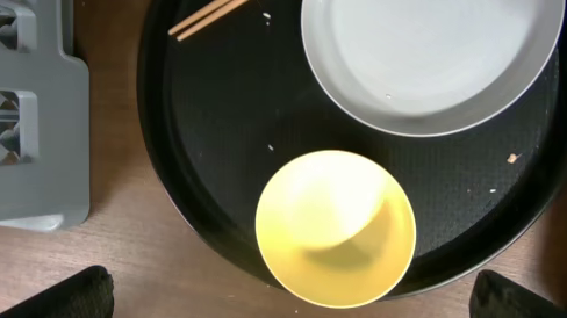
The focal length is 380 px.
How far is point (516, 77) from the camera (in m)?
0.276
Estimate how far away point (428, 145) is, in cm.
30.5
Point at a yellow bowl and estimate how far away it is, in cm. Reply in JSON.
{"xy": [335, 215], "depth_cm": 32.4}
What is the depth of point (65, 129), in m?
0.361
